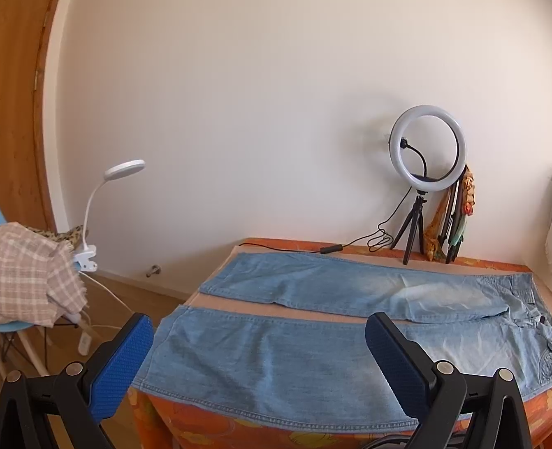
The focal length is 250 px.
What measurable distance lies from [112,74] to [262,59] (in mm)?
713

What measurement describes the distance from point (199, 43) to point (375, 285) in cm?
94.2

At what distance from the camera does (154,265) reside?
3.604ft

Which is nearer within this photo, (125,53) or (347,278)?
(347,278)

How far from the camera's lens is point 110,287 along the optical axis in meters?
1.168

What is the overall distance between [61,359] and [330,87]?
142.6 centimetres

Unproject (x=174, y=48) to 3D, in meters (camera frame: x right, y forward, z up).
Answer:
(-0.362, 0.722, 0.665)

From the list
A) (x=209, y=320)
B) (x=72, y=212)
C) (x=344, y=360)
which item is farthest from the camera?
(x=72, y=212)

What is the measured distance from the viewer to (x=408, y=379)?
6.4cm

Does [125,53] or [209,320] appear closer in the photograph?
[209,320]

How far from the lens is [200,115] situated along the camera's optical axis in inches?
31.45

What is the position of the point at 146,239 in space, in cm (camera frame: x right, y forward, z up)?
(-59.8, 106.0, -6.3)

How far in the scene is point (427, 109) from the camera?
0.525 metres

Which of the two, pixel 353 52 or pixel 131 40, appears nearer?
pixel 353 52

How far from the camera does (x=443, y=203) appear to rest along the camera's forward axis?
0.675 metres

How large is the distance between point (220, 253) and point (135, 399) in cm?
69.8

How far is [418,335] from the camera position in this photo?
15.84 inches

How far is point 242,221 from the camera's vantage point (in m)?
0.898

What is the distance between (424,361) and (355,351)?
1.206 ft

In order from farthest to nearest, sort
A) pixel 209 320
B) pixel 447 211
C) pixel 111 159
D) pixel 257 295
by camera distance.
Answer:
pixel 111 159 > pixel 447 211 > pixel 257 295 > pixel 209 320

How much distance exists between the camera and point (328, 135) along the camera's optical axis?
2.372 ft

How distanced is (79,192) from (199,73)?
97.4 cm

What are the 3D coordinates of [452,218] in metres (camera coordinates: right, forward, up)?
(0.554, 0.655, 0.028)
